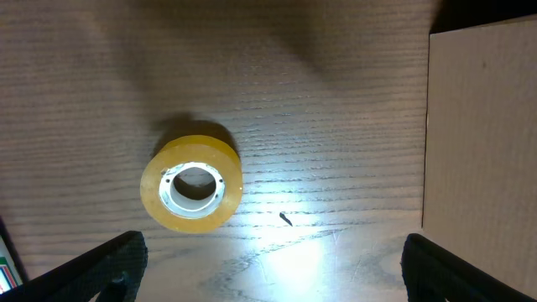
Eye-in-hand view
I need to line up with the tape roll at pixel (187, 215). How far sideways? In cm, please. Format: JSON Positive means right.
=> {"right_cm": -4.6}
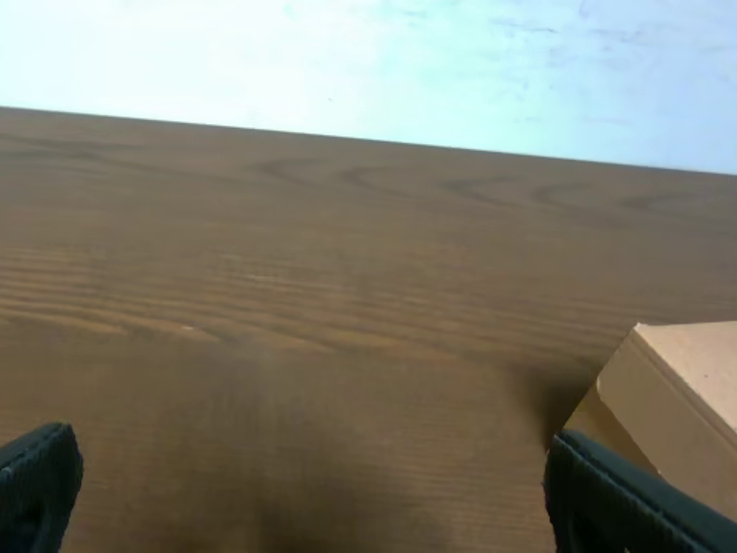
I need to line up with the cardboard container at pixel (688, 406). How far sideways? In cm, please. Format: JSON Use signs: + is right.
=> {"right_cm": 14.5}
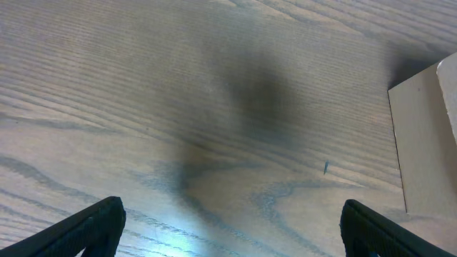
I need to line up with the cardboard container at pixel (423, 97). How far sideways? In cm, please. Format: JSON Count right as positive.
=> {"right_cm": 18.1}
